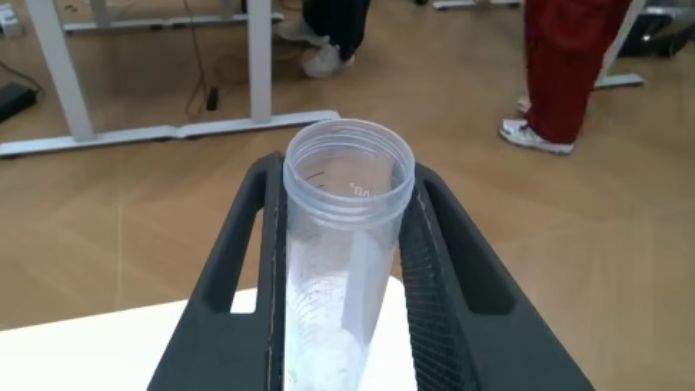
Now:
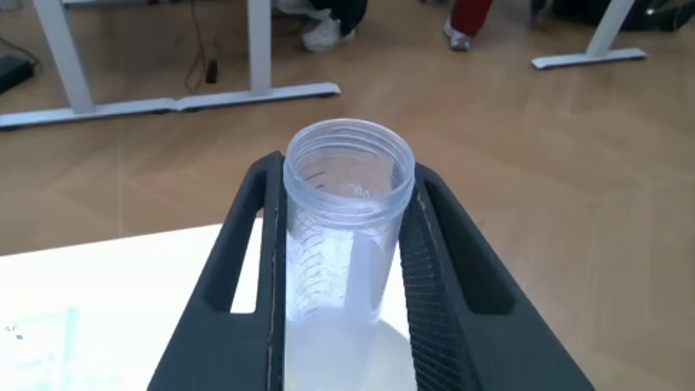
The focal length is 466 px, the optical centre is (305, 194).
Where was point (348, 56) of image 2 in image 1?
[348, 83]
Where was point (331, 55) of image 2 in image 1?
[331, 81]
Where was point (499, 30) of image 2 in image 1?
[499, 56]
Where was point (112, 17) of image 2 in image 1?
[114, 44]
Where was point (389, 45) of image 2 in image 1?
[389, 71]
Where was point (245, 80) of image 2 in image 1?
[245, 107]
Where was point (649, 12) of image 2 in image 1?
[646, 38]
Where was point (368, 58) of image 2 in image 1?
[368, 84]
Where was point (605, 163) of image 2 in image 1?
[606, 192]
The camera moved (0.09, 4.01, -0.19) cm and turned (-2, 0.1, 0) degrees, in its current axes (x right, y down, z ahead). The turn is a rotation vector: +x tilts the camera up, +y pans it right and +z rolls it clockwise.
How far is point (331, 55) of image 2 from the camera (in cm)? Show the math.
Same point in image 1: (331, 81)
Lens distortion: small
With the camera's turn undone = (331, 81) rotated by (2, -0.1, 0) degrees = (330, 64)
Shift in y = 64 - 55 = 9 px, too small to triangulate
Depth ≈ 194.4 cm
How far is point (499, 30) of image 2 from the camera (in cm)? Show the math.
Same point in image 1: (499, 56)
Lens distortion: small
With the camera's turn undone = (499, 56) rotated by (2, -0.1, 0) degrees = (500, 38)
Shift in y = 38 - 30 = 8 px, too small to triangulate
Depth ≈ 217.2 cm
